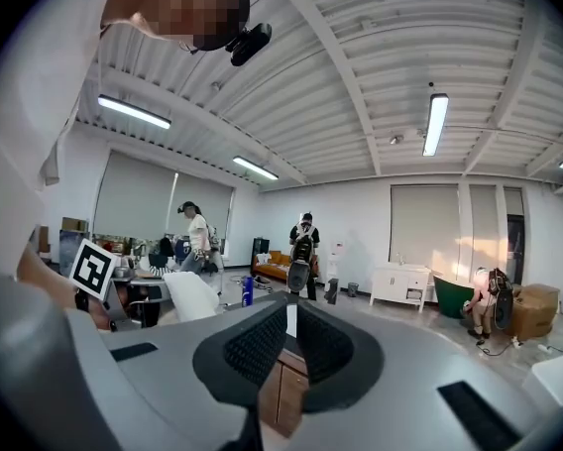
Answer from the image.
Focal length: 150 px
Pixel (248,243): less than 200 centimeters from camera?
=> no
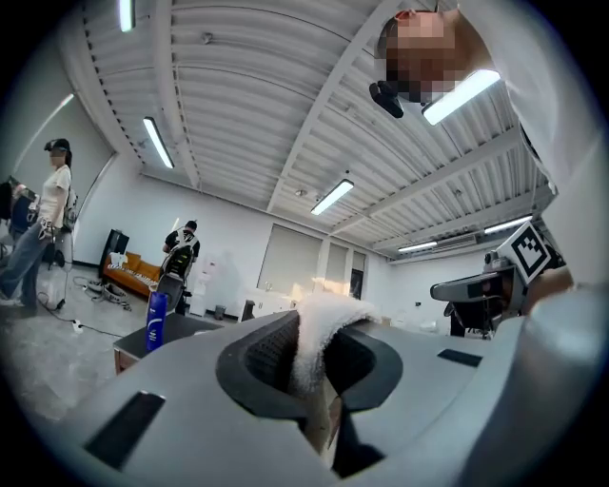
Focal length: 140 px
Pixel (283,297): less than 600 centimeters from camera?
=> yes
